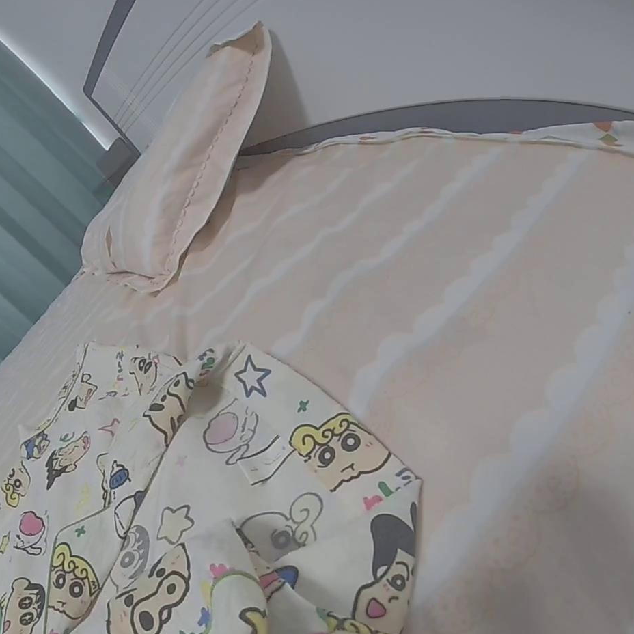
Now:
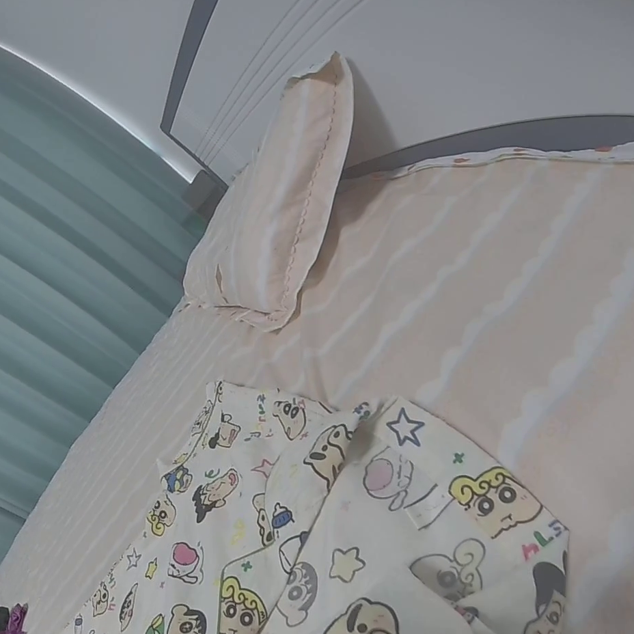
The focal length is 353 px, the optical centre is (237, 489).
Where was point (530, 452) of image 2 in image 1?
[383, 399]
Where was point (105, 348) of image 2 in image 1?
[1, 318]
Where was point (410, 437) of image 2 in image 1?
[257, 387]
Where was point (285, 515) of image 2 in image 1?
[122, 474]
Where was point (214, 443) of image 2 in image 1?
[73, 406]
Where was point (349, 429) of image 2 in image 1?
[190, 377]
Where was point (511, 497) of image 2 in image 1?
[354, 444]
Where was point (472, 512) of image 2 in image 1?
[312, 464]
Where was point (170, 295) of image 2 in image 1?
[72, 265]
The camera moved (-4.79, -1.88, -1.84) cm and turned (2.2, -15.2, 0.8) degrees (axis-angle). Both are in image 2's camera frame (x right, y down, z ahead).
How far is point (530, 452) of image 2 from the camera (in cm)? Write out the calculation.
In image 1: (383, 399)
Lens distortion: too large to triangulate
Depth by eye ≈ 15.4 cm
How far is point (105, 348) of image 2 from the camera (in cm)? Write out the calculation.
In image 1: (1, 318)
Lens distortion: too large to triangulate
Depth by eye ≈ 143.6 cm
